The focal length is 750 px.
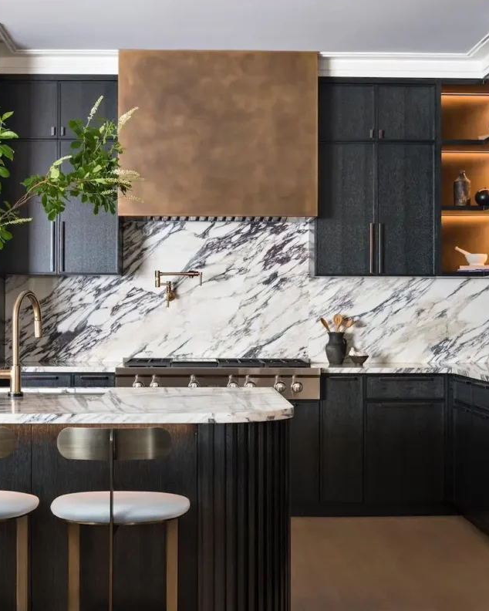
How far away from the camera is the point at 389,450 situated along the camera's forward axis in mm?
4616

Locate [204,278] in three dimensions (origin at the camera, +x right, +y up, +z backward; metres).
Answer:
(-0.27, 0.18, -5.17)

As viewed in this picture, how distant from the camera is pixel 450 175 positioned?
512 centimetres

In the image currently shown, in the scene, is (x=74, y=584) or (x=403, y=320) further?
(x=403, y=320)

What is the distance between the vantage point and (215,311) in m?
5.18

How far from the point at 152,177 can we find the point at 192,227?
57 centimetres

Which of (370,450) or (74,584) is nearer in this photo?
(74,584)

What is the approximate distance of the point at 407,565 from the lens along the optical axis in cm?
375

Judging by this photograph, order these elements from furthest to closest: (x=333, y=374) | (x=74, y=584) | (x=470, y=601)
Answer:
1. (x=333, y=374)
2. (x=470, y=601)
3. (x=74, y=584)

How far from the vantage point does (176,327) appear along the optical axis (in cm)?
516

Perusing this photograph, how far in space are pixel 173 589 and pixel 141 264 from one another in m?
3.07

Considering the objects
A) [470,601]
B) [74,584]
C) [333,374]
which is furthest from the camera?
[333,374]

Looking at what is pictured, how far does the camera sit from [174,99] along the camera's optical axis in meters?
4.73

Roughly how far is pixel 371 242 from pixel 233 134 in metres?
1.12

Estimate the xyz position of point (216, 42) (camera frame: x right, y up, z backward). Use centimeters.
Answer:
(-17, 161, -463)

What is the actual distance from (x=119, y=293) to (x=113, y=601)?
2.83m

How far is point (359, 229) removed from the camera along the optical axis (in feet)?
16.0

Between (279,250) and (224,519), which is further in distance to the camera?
(279,250)

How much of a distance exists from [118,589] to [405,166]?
3351 millimetres

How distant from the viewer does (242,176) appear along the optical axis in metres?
4.77

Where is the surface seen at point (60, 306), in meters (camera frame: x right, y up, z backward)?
(-1.26, -0.01, -5.11)

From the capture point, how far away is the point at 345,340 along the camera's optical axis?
5010 millimetres

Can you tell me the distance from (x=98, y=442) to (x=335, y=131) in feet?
10.9
